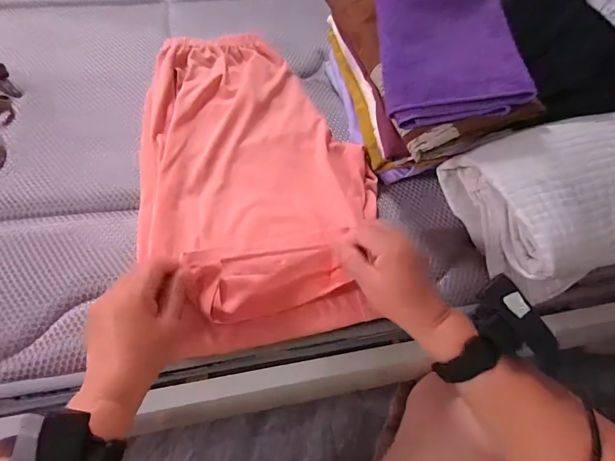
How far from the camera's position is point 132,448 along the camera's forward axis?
73.1cm

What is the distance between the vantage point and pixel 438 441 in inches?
16.27

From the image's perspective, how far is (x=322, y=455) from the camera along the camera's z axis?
753mm

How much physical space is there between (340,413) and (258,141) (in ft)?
1.954

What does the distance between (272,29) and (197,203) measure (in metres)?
0.371

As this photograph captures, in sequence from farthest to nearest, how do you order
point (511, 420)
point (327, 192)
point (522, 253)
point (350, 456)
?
point (350, 456) → point (327, 192) → point (522, 253) → point (511, 420)

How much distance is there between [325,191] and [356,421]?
55.3 cm

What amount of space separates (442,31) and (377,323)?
31.7 centimetres

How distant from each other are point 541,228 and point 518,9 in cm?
31.2

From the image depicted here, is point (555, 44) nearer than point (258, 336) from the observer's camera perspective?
No

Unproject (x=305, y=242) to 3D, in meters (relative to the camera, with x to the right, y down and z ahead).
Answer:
(-0.003, 0.013, 0.408)

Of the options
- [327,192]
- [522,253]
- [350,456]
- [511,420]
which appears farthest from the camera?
[350,456]

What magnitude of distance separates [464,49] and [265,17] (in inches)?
14.50

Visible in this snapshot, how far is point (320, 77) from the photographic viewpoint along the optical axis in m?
0.587

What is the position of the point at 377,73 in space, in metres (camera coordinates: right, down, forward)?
(0.078, -0.175, 0.424)

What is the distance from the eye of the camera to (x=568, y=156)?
0.380 meters

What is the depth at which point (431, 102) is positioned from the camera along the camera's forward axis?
1.268 feet

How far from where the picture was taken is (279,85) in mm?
529

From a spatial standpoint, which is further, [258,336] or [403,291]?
[258,336]

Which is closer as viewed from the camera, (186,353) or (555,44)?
(186,353)

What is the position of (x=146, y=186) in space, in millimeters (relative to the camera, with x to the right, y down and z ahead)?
(-187, -52, 436)

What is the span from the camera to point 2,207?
1.450 feet

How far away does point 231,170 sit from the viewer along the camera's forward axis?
0.462 m
